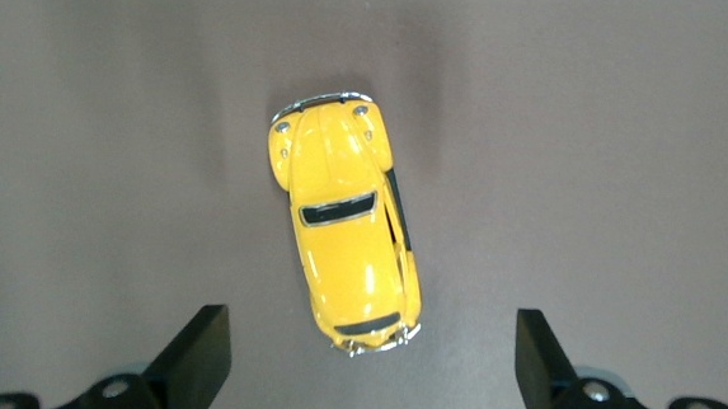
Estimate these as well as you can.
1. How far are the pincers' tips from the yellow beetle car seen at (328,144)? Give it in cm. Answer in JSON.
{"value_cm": 6.4}
